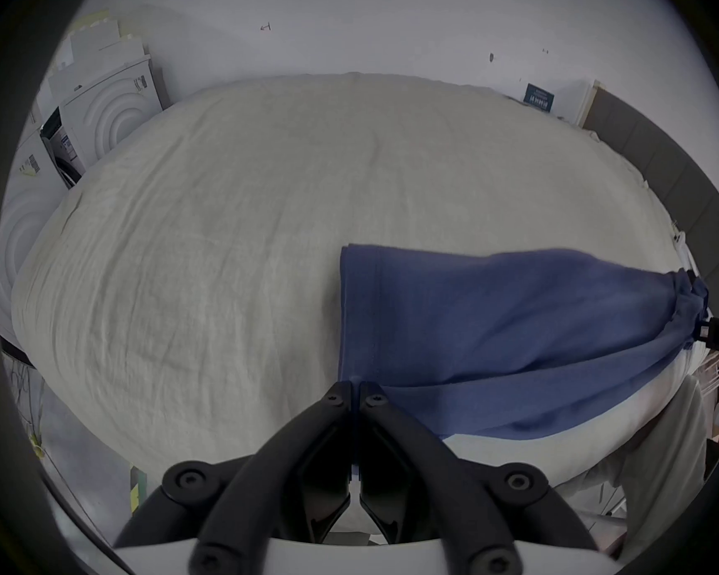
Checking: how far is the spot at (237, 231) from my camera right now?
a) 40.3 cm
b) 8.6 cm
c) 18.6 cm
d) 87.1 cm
c
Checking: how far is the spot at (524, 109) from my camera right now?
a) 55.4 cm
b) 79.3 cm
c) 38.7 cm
a
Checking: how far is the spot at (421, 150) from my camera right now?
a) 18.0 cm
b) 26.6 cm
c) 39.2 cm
b
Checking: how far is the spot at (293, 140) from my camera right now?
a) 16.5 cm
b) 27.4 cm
b
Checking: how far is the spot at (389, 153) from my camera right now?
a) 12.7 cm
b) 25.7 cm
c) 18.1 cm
b
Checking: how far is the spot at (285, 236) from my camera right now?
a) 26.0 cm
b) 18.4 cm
b
